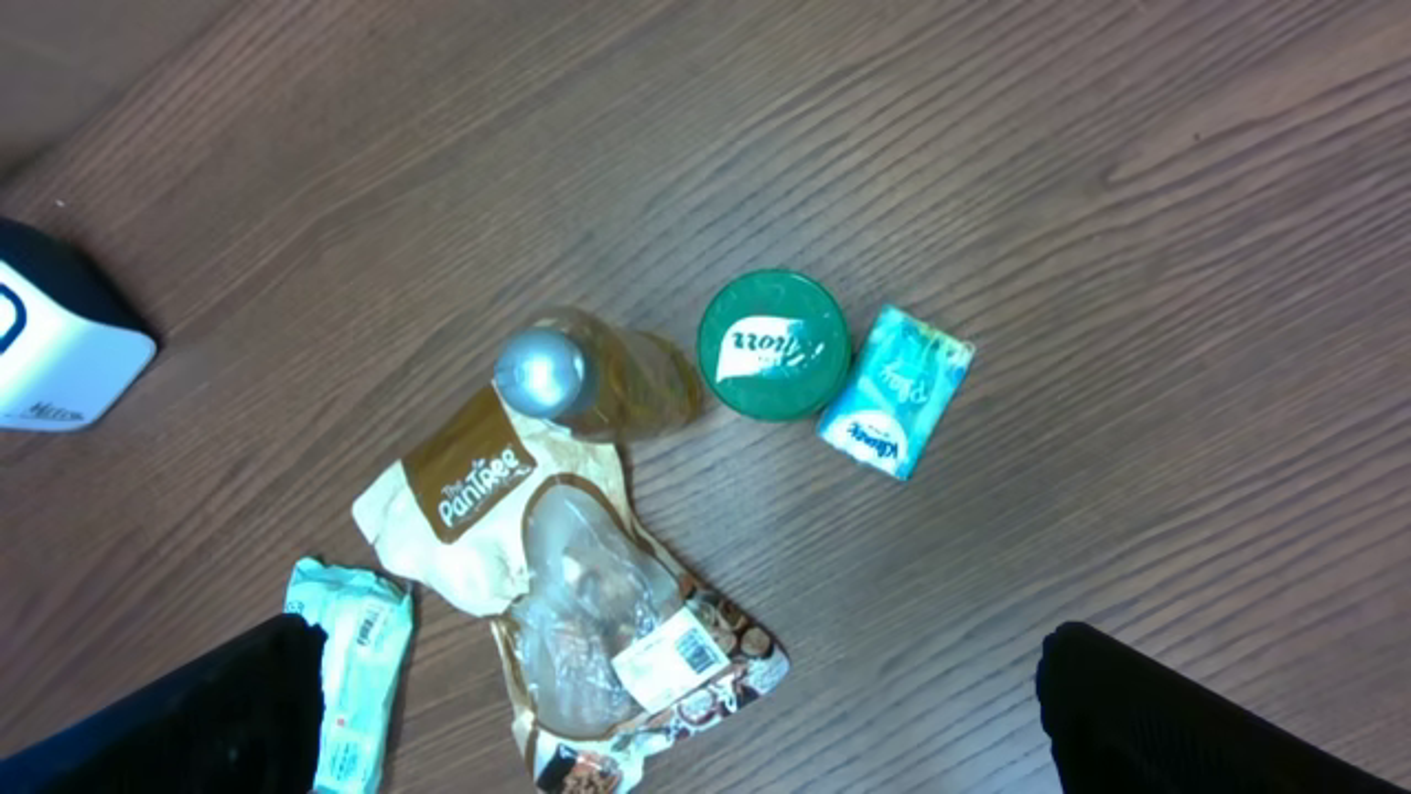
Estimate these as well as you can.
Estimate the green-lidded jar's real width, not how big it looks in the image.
6.4 cm
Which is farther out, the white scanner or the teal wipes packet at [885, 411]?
the white scanner
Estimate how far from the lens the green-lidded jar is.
29.9 cm
